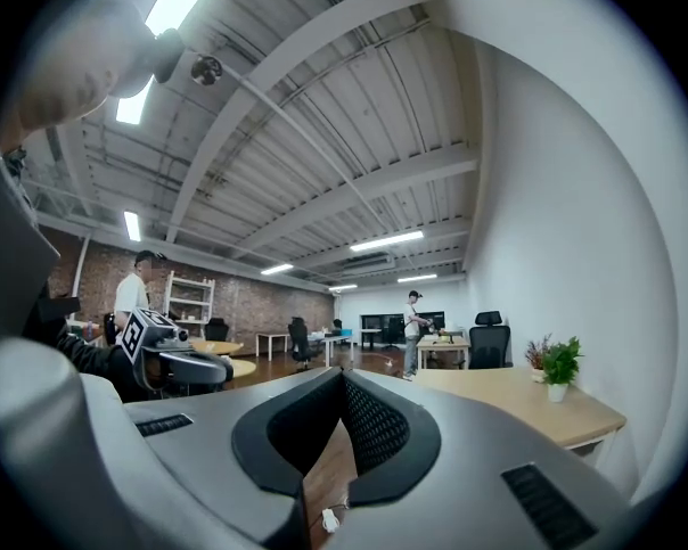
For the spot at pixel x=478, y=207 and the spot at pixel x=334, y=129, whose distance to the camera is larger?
the spot at pixel x=478, y=207
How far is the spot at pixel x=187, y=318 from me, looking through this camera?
approx. 4.23 m
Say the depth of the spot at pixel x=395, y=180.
approx. 2.46 m
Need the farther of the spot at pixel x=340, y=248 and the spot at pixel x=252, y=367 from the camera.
the spot at pixel x=340, y=248
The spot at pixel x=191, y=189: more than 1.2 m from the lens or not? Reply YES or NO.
YES
